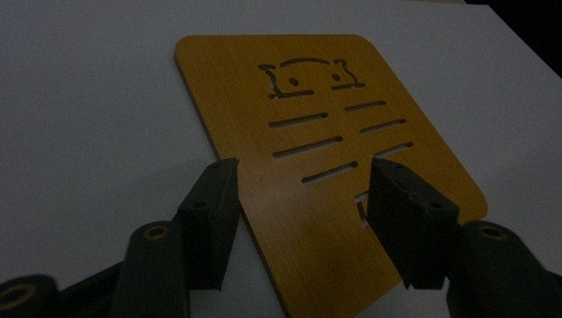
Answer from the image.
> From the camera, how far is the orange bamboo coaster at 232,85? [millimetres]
138 millimetres from the camera.
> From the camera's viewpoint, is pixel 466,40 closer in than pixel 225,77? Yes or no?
No
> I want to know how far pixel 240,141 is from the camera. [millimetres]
The camera is 124 millimetres from pixel 240,141.
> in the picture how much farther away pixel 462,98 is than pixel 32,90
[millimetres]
Around 126 millimetres, I think.
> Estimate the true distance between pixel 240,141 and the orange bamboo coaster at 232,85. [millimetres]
Estimated: 32 millimetres.
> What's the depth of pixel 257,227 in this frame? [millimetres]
Around 108 millimetres.
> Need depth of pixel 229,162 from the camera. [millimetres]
Roughly 90 millimetres.
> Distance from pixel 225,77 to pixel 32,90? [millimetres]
They're about 75 millimetres apart.
